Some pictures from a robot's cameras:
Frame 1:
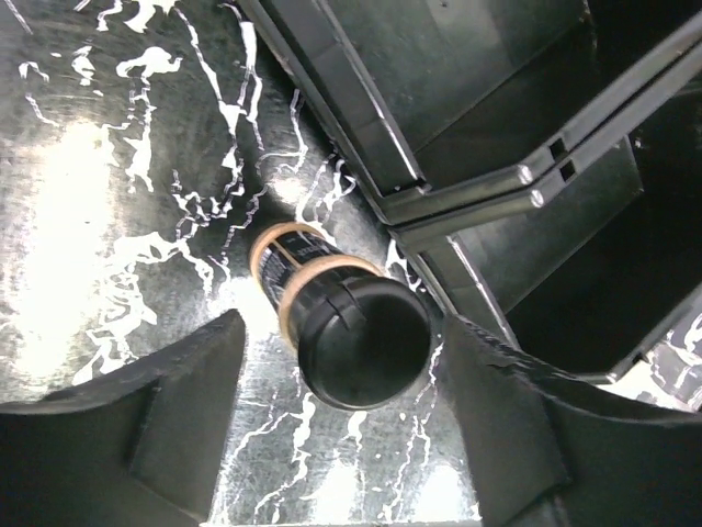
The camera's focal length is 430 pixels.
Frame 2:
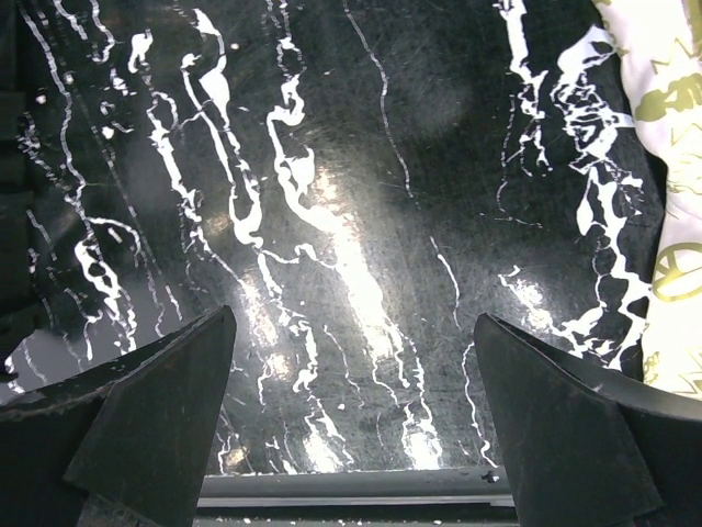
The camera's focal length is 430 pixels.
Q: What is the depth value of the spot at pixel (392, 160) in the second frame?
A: The camera is 0.210 m from the spot at pixel (392, 160) in the second frame.
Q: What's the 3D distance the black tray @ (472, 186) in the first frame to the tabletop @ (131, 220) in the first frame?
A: Just about 0.144 m.
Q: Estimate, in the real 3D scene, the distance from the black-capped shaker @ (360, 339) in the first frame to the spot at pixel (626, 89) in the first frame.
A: The distance is about 0.141 m.
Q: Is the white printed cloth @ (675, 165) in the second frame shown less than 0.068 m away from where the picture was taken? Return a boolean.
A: False
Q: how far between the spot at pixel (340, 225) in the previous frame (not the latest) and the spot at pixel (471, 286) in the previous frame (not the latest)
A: Roughly 0.071 m.
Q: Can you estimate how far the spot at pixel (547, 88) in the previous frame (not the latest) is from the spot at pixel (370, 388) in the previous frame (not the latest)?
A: About 0.160 m apart.
